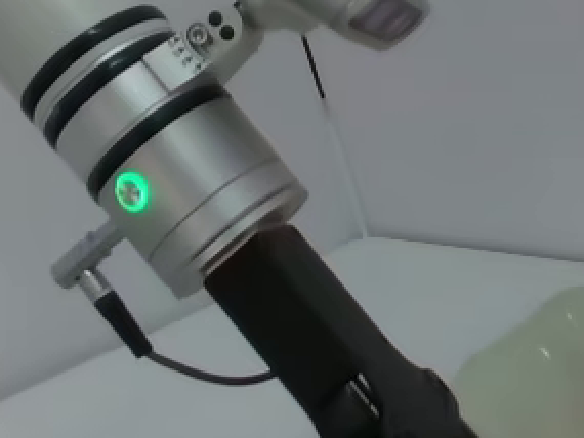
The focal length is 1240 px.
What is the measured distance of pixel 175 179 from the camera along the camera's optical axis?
0.398 m

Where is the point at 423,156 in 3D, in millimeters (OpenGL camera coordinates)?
(104, 50, -982)

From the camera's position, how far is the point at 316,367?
0.398m

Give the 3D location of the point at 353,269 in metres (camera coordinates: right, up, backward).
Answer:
(0.050, -0.041, -1.017)

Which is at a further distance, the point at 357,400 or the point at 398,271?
the point at 398,271

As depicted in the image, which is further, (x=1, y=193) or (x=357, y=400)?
(x=1, y=193)

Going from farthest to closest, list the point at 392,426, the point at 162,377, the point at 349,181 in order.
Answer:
the point at 349,181, the point at 162,377, the point at 392,426

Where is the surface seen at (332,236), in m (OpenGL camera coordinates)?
(0.036, -0.016, -1.107)

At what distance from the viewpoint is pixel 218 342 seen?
94.3cm

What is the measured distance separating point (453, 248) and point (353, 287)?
0.087m

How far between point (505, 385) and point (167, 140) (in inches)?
9.93

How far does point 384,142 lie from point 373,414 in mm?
651

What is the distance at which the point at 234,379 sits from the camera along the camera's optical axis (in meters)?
0.818

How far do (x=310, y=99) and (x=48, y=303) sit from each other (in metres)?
0.282

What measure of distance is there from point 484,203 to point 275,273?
0.555 meters

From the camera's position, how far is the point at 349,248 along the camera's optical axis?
1.086m

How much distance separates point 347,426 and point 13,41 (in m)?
0.163

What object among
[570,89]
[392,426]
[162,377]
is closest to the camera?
[392,426]

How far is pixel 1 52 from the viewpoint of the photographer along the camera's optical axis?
1.356 ft

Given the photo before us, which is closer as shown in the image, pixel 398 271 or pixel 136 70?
pixel 136 70

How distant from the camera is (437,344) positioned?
0.789 metres

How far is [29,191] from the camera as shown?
98.9 cm

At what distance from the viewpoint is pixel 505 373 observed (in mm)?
588
